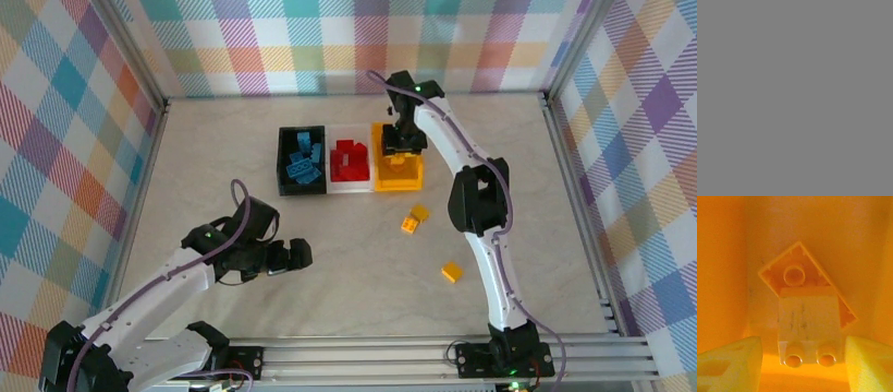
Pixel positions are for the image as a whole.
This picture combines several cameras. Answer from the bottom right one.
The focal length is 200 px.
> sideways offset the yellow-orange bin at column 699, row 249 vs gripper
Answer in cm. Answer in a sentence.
For the fingers to line up with the yellow-orange bin at column 699, row 249, the hand should shift 5 cm left.
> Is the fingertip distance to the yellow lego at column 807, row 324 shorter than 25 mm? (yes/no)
yes
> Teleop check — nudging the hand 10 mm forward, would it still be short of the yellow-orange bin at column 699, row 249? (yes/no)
yes
